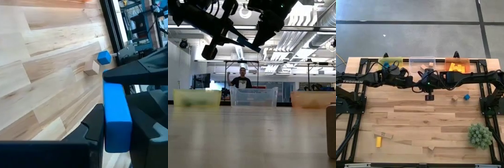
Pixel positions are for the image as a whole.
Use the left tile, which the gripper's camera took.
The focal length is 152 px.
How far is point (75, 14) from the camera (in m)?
0.400
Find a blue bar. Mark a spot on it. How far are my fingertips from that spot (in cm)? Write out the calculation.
Where the fingertips would meet: at (115, 111), depth ≈ 11.0 cm
Blue bar: at (117, 116), depth ≈ 8.2 cm
Forward = object depth - fingertip depth = 8.2 - 11.0 = -2.8 cm
Right of the fingertips ≈ -0.1 cm
Down from the fingertips ≈ -0.2 cm
Distance = √(forward² + right² + down²) = √((-2.8)² + (-0.1)² + (-0.2)²) = 2.8 cm
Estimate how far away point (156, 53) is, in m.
0.153
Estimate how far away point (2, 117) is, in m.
0.222
